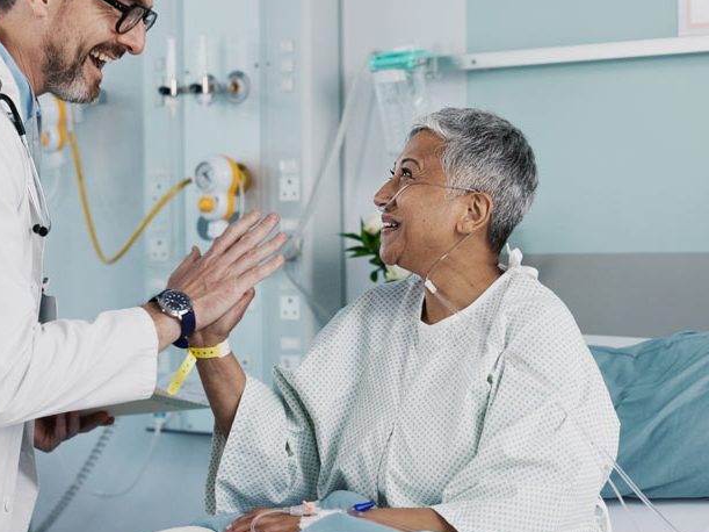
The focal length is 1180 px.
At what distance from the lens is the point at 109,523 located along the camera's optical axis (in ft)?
10.5

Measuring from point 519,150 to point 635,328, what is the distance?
917 mm

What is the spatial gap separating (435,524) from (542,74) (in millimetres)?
1424

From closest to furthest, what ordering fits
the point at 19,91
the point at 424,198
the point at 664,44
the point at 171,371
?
the point at 19,91
the point at 424,198
the point at 664,44
the point at 171,371

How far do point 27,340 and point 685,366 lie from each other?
4.49ft

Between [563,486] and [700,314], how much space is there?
1.09 meters

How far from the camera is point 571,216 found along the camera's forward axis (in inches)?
108

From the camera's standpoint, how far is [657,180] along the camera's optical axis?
2.66 m

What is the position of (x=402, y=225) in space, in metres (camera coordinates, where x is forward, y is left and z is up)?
(1.89, -0.07, 0.06)

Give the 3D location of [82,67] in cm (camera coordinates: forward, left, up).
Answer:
(159, 37, 27)

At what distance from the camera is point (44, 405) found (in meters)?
1.33

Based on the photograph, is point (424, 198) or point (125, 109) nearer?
point (424, 198)

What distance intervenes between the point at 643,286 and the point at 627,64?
49 cm

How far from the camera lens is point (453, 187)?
1.86 metres

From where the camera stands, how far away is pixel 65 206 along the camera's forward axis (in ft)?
10.6

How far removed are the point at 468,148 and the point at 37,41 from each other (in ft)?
2.26

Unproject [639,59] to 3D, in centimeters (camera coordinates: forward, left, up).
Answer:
(266, -63, 45)

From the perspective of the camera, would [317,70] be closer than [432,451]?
No

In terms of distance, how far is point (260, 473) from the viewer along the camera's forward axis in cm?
186

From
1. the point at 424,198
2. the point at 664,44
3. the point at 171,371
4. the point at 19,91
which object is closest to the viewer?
the point at 19,91

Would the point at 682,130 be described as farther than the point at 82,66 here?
Yes

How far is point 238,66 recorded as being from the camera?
9.60 feet

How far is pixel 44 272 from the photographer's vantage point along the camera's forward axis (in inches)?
125
